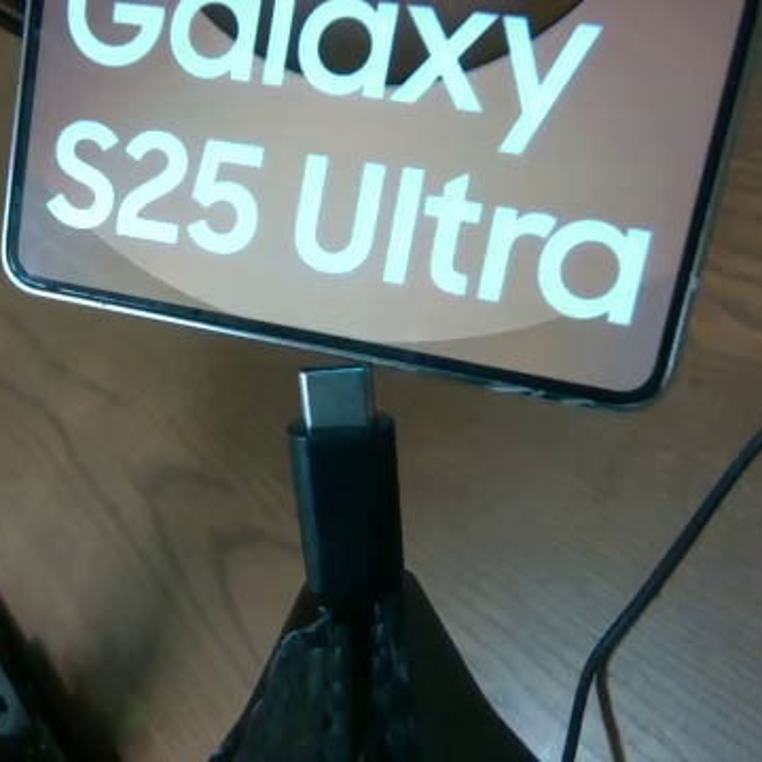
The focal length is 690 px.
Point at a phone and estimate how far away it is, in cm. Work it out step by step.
Location: (394, 183)
Edges: (16, 135), (711, 206)
Size in pixels = sqrt((711 - 16)^2 + (206 - 135)^2) = 699 px
Physical size ≈ 7.5 cm
Distance = focal length * physical size / size in pixels = 690 * 7.5 / 699 = 7.4 cm
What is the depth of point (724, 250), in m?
0.305
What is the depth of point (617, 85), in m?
0.065
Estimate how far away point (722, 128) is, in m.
0.064
